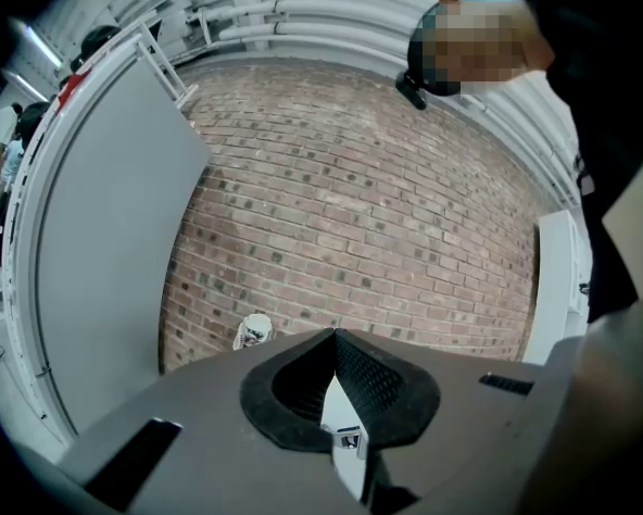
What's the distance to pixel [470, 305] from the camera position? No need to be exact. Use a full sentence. The camera is separated from pixel [470, 305] by 61 centimeters.
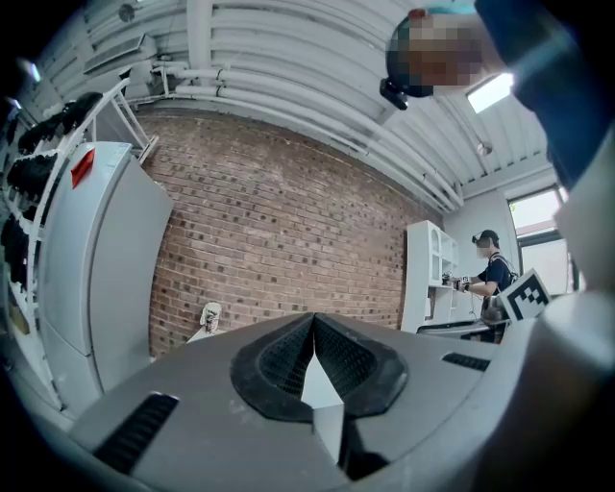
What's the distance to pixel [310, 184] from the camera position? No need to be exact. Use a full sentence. The camera is separated from pixel [310, 184] by 117 centimeters.
